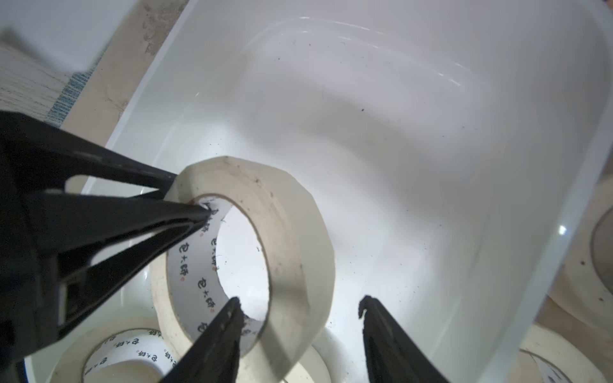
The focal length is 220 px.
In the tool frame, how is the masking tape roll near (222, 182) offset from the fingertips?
Move the gripper 4 centimetres left, 4 centimetres up and 3 centimetres forward.
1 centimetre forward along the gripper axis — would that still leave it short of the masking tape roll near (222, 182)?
Yes
